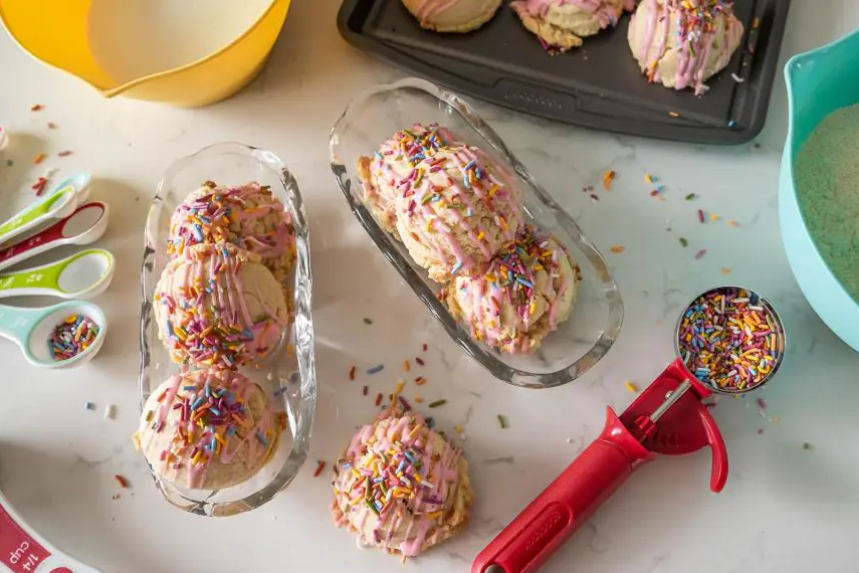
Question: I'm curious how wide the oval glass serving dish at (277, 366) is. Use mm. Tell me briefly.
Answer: Side to side, the width of the oval glass serving dish at (277, 366) is about 94mm.

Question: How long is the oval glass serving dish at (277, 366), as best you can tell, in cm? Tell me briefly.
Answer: Tip to tip, the oval glass serving dish at (277, 366) measures about 20.0cm.

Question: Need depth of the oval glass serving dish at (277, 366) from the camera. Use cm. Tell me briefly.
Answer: The depth of the oval glass serving dish at (277, 366) is 57.1cm.

